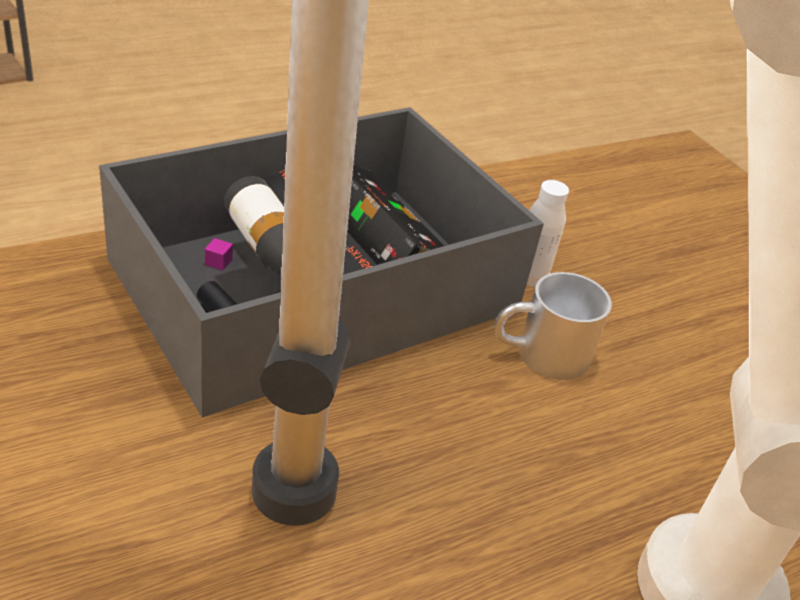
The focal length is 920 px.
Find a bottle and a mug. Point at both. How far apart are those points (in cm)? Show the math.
Bottle: at (258, 218), depth ≈ 90.2 cm
Mug: at (554, 333), depth ≈ 91.9 cm
Gap in the image plane ≈ 31.5 cm
Depth gap = 91.9 - 90.2 = 1.7 cm
Distance = √(gap in the image plane² + depth gap²) = √(31.5² + 1.7²) = 31.5 cm
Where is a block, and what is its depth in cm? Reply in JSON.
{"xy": [218, 254], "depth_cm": 100.0}
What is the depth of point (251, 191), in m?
0.924
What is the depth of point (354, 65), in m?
0.529
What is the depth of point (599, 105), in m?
3.076
